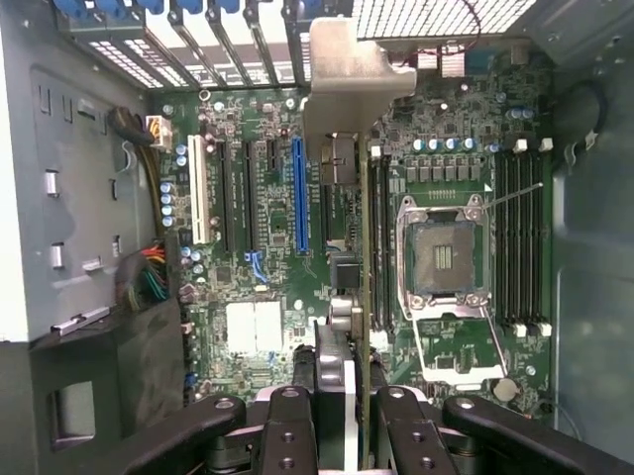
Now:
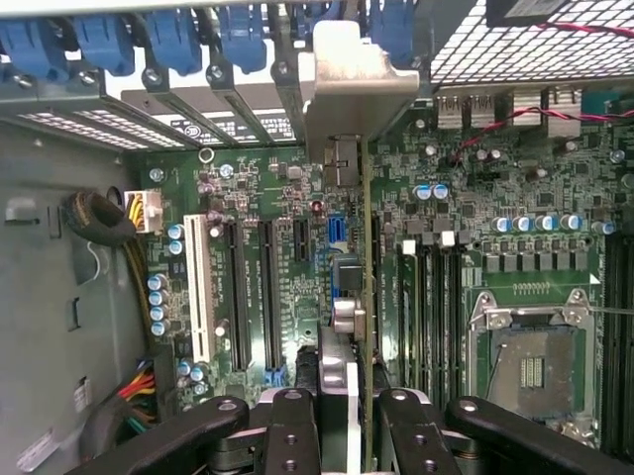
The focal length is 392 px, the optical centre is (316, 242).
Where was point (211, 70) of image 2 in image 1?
[208, 12]
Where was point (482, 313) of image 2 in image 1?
[406, 212]
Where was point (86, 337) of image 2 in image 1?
[120, 210]
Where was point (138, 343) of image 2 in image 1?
[152, 229]
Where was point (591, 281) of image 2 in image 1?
[486, 189]
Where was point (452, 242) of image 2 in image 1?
[379, 154]
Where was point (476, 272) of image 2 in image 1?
[401, 182]
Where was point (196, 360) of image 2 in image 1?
[195, 242]
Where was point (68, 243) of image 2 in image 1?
[111, 140]
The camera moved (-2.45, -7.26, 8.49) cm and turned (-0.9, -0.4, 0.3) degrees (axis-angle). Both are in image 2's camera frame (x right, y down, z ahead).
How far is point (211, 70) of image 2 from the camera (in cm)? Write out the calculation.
Match in image 1: (208, 12)
Lens distortion: small
With the camera's turn undone = (208, 12) rotated by (0.9, 0.4, -0.3) degrees = (209, 5)
Disparity in y = 5 - 70 = -65 px
Pixels from centre = 5 - 242 = -237 px
Depth = (focal length · move down - pixels from centre · move ahead) / disparity = (392 · (-7.26) - (-237) · 8.49) / (-65) = (-2845.92 - (-2012.13)) / (-65) = -833.79 / (-65) = 12.8 cm
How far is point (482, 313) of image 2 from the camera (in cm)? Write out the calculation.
Match in image 1: (406, 212)
Lens distortion: small
With the camera's turn undone = (406, 212) rotated by (0.9, 0.4, -0.3) degrees = (409, 205)
Disparity in y = 205 - 313 = -108 px
Pixels from centre = 205 - 242 = -37 px
Depth = (focal length · move down - pixels from centre · move ahead) / disparity = (392 · (-7.26) - (-37) · 8.49) / (-108) = (-2845.92 - (-314.13)) / (-108) = -2531.79 / (-108) = 23.4 cm
